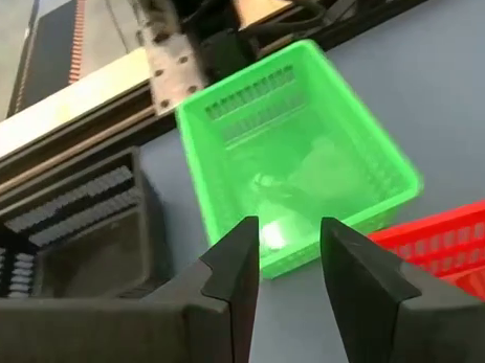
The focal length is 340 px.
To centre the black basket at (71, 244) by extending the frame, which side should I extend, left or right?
left
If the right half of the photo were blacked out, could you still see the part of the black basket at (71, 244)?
yes
